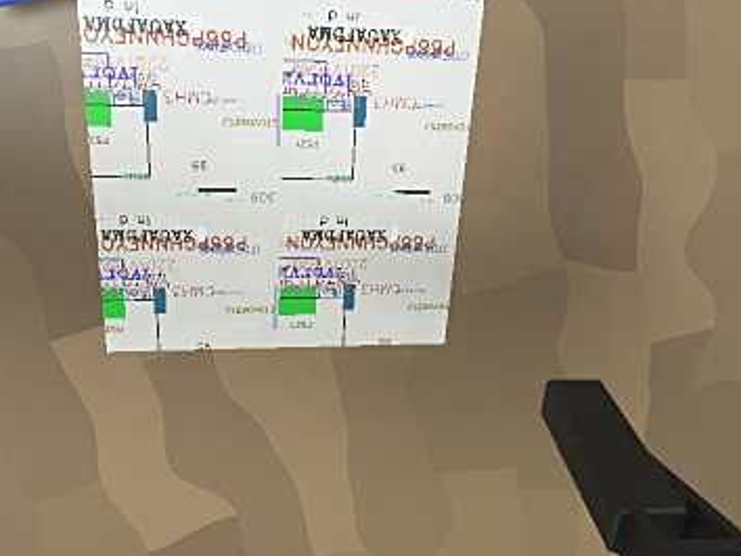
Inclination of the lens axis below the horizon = 65°
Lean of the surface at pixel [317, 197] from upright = 90°
